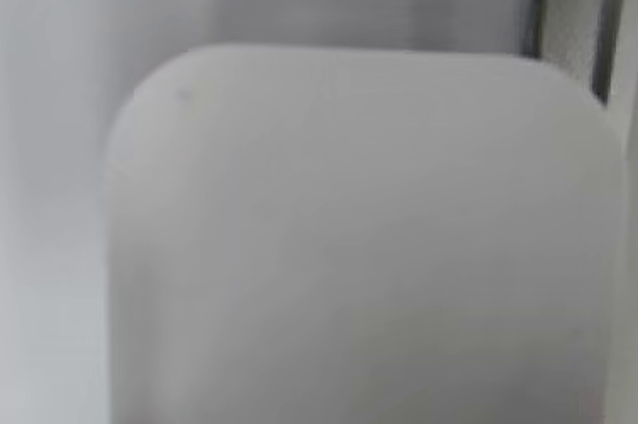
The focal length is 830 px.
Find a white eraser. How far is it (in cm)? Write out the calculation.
Location: (361, 384)
Opposite edges: (112, 400), (603, 400)
Size in the image = 603 − 112 = 491 px
Physical size ≈ 6.0 cm
Depth = focal length × physical size ÷ size in the image = 830 × 6.0 ÷ 491 = 10.1 cm
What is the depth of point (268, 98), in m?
0.095
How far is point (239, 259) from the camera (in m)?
0.097
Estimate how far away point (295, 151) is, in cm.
9.5
